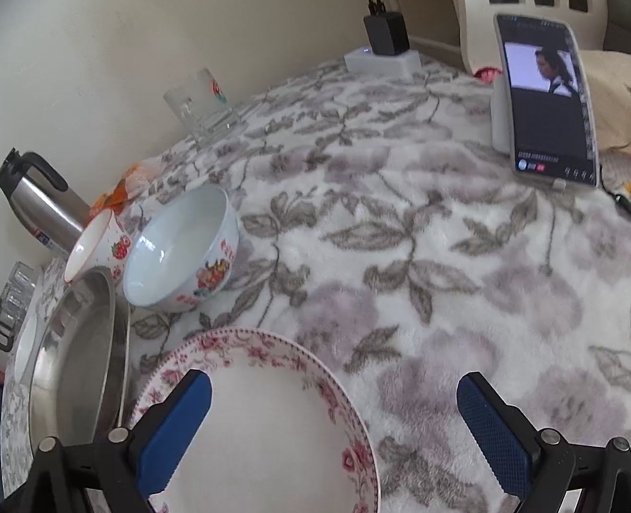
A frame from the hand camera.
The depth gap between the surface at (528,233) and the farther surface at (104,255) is 5 inches.
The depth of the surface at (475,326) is 6 inches.
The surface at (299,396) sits 6 inches from the camera.
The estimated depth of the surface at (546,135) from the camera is 6 inches.
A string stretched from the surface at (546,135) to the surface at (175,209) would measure 13 inches.
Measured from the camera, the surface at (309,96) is 16 inches away.
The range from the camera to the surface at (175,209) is 10 inches.
